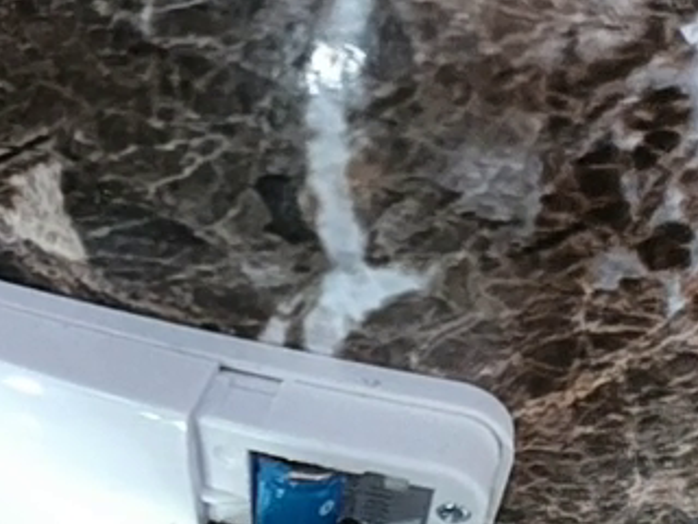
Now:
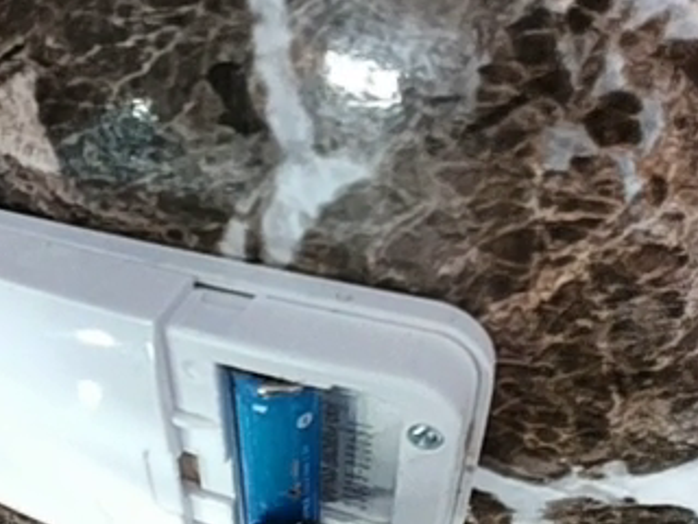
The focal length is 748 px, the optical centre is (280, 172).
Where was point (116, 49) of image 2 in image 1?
[155, 151]
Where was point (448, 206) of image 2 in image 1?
[495, 317]
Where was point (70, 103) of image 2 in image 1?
[101, 198]
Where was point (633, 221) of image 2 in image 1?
[672, 334]
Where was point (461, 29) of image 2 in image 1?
[527, 160]
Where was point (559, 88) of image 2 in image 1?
[617, 218]
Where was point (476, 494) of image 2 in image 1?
out of view
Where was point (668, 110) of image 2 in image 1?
out of view
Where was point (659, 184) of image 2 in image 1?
out of view
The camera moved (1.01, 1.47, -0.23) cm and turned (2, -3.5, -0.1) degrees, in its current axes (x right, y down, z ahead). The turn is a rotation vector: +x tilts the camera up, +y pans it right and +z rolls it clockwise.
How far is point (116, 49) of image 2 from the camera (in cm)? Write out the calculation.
In image 1: (155, 151)
Lens distortion: small
Corrected for the turn = (155, 151) rotated by (-2, 3.5, 0.1) degrees = (202, 177)
Shift in y = 177 − 49 = 128 px
Pixels from centre = 177 − 172 = 5 px
Depth = (focal length × move down − pixels from centre × move ahead) / shift = (748 × 1.47 − 5 × (-0.23)) / 128 = (1099.56 − (-1.15)) / 128 = 1100.71 / 128 = 8.6 cm
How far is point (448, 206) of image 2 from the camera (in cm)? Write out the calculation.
In image 1: (495, 317)
Lens distortion: too large to triangulate
Depth by eye ≈ 7.7 cm
